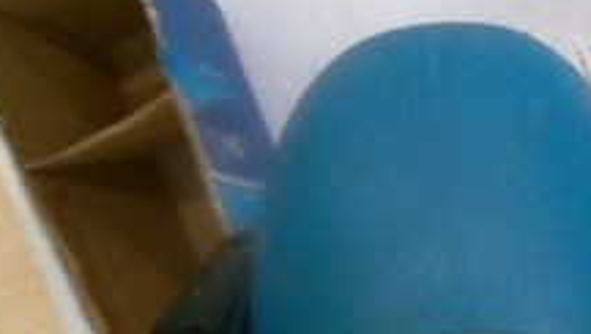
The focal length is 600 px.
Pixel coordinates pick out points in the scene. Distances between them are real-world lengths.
As the crow flies, the spot at pixel (23, 110) to the spot at pixel (72, 72) is 77 mm.
From where the picture was taken, the spot at pixel (370, 266) is about 73 mm away.
The camera sees the spot at pixel (206, 160) at a depth of 325 mm.
Depth comparison of the spot at pixel (105, 217) and the spot at pixel (15, 160): the farther is the spot at pixel (105, 217).
In camera coordinates, the spot at pixel (72, 72) has a depth of 438 mm.
The range from the camera to the spot at pixel (23, 110) is 368 mm.
The estimated distance from the spot at pixel (206, 160) to the spot at pixel (370, 266) is 259 mm.
